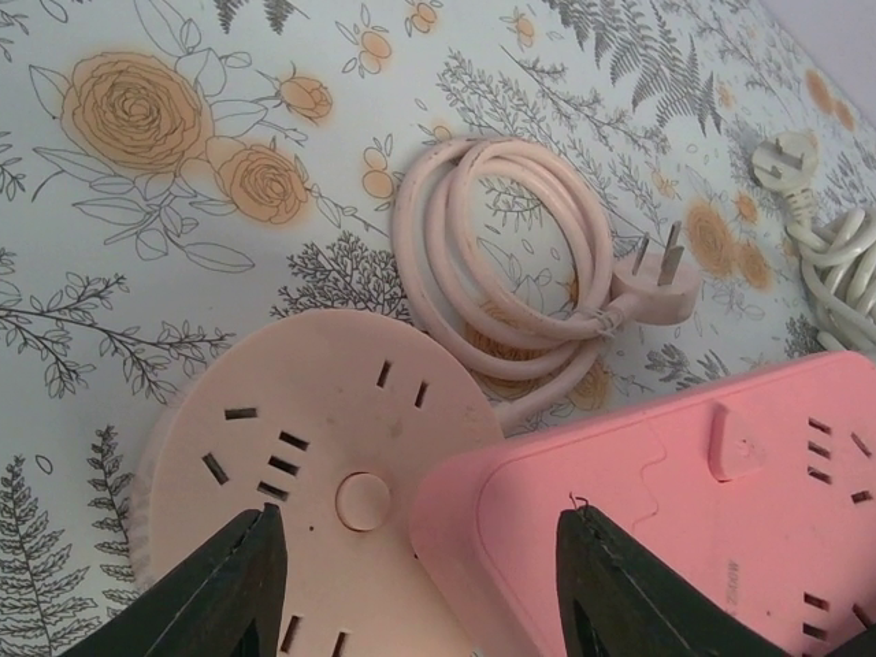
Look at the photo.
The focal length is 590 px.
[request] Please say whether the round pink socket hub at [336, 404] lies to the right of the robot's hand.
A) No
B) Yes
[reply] A
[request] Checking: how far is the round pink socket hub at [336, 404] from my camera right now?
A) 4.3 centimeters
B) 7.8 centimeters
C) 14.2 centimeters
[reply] C
